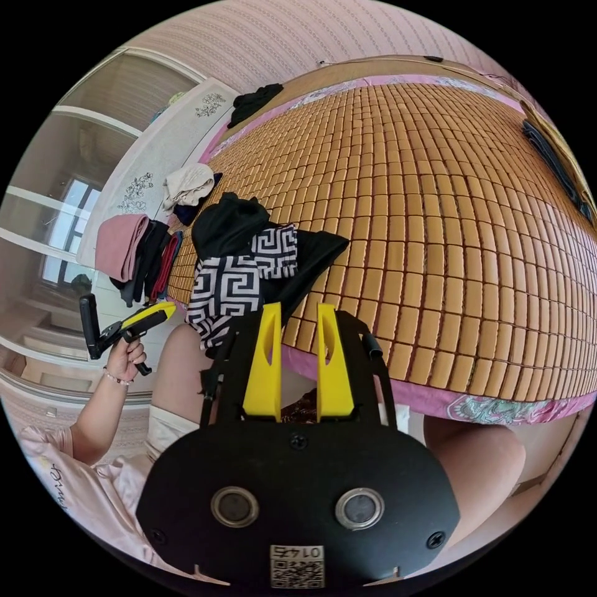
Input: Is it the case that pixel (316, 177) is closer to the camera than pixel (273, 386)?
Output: no
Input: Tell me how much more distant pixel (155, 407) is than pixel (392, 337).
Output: around 9.2 centimetres
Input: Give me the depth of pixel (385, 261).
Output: around 19.6 centimetres
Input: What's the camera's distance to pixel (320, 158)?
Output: around 28.9 centimetres
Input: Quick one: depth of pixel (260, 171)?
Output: around 39.8 centimetres
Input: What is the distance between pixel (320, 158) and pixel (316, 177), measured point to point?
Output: around 6.3 centimetres
